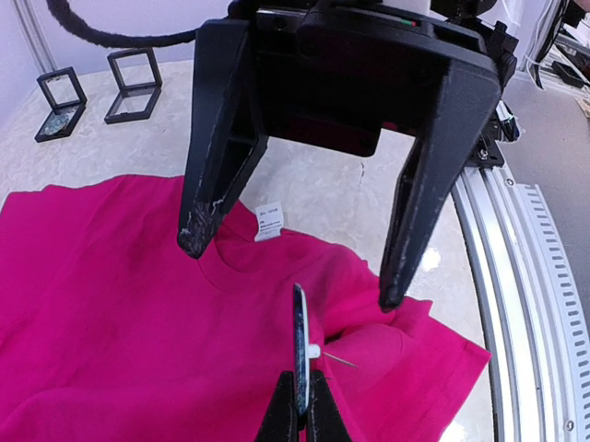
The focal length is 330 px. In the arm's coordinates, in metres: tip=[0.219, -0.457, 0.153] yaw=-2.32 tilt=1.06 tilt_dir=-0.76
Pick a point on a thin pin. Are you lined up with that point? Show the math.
Thin pin: pixel (347, 361)
Where the gripper would land if it went straight down: (300, 404)
Gap right in the image ≈ 0.033 m
Gap up in the image ≈ 0.028 m
Image right, in the arm's axes = (cos(yaw), sin(yaw)) = (cos(-2.32), sin(-2.32)) = (-0.681, -0.732)
Image up, in the arm's axes = (-sin(yaw), cos(yaw)) = (0.732, -0.681)
Move = gap right × image right + gap up × image up = 0.033 × (-0.681, -0.732) + 0.028 × (0.732, -0.681) = (-0.002, -0.043) m
New position = tip + move = (0.219, -0.457) + (-0.002, -0.043) = (0.217, -0.500) m
Distance to move = √((-0.002)² + (-0.043)²) = 0.043 m
Lined up (within 0.02 m)? 0.043 ≥ 0.02, so no
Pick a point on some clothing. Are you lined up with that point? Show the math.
Clothing: pixel (134, 340)
Where the gripper would land if it went straight down: (300, 404)
Gap right in the image ≈ -0.134 m
Gap up in the image ≈ 0.044 m
Image right, in the arm's axes = (cos(yaw), sin(yaw)) = (cos(-2.32), sin(-2.32)) = (-0.681, -0.732)
Image up, in the arm's axes = (-sin(yaw), cos(yaw)) = (0.732, -0.681)
Move = gap right × image right + gap up × image up = -0.134 × (-0.681, -0.732) + 0.044 × (0.732, -0.681) = (0.123, 0.068) m
New position = tip + move = (0.219, -0.457) + (0.123, 0.068) = (0.342, -0.389) m
Distance to move = √(0.123² + 0.068²) = 0.141 m
Lined up (within 0.02 m)? 0.141 ≥ 0.02, so no
